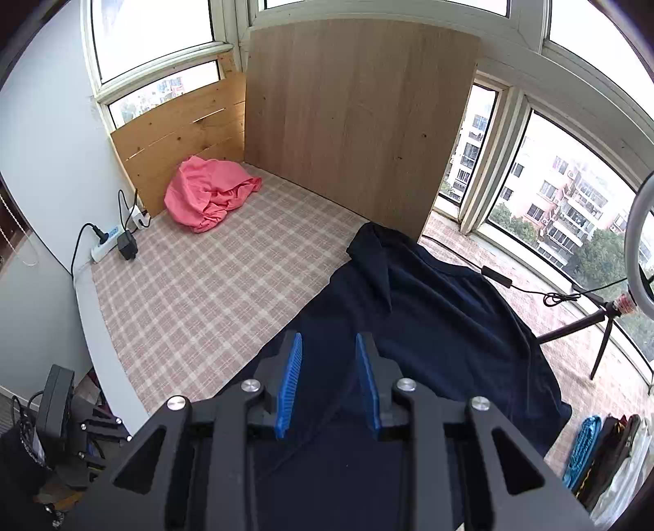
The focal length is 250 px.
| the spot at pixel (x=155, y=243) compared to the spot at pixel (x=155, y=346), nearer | The spot at pixel (x=155, y=346). |
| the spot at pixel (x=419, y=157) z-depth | 38 centimetres. |
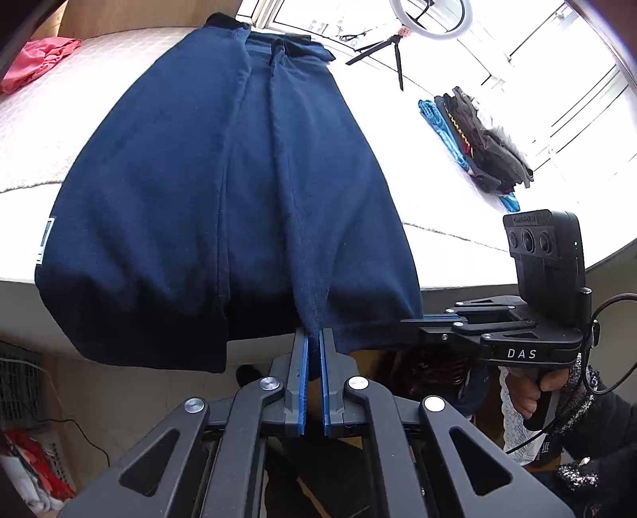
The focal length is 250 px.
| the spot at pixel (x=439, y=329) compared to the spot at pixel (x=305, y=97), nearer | The spot at pixel (x=439, y=329). |
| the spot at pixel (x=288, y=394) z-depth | 7 centimetres. |
